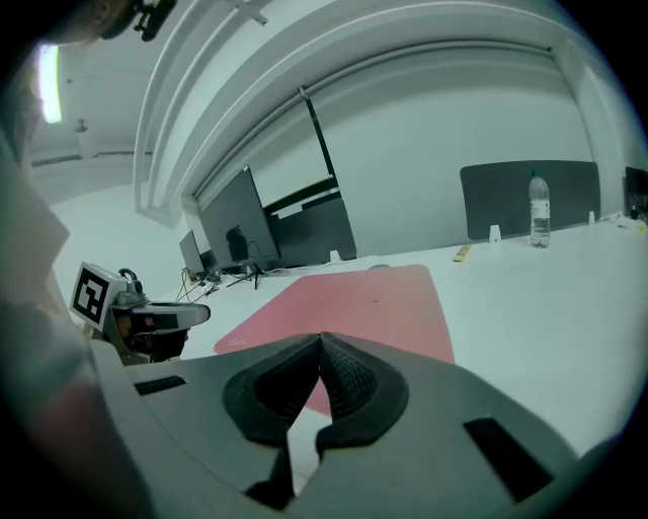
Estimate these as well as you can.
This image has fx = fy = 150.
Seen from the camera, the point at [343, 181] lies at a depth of 79.5 cm.
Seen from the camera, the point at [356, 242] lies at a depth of 87.2 cm.
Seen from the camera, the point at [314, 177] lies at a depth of 86.1 cm.
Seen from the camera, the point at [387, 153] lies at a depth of 64.6 cm.
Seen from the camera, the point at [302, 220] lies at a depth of 64.4 cm.
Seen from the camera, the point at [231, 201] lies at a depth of 58.4 cm.
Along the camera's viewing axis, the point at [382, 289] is 34.7 cm out.
